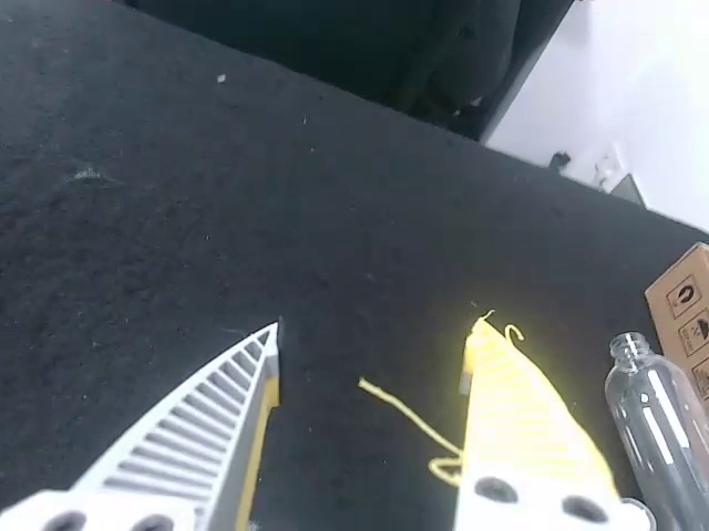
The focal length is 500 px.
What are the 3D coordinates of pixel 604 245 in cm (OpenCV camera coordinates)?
(21.8, -1.1, 41.9)

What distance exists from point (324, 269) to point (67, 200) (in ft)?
0.498

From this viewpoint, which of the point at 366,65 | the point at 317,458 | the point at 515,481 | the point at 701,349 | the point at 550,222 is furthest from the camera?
the point at 366,65

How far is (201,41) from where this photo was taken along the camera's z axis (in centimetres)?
47.3

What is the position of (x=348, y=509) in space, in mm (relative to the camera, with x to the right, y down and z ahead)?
(3, 103, 207)

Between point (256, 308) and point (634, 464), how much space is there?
0.209m

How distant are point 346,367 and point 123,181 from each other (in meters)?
0.180

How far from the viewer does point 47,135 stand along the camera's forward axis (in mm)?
324

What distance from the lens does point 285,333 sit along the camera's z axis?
262 mm

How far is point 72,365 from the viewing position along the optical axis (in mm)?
220

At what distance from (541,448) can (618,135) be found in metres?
1.877

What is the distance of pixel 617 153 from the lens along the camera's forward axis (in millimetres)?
1647

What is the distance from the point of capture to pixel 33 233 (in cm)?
26.6

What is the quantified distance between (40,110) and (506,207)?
0.352 meters

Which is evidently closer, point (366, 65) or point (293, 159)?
point (293, 159)

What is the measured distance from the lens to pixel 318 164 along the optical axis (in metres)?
0.385

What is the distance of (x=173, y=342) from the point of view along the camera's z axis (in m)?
0.241

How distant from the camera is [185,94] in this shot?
40.2cm

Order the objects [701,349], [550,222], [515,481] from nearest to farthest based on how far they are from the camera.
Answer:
[515,481]
[701,349]
[550,222]

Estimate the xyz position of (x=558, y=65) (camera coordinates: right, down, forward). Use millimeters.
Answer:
(776, -686, 1806)

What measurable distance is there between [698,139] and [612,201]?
3.374 feet

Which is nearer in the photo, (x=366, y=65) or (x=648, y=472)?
(x=648, y=472)

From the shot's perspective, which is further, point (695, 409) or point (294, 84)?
point (294, 84)
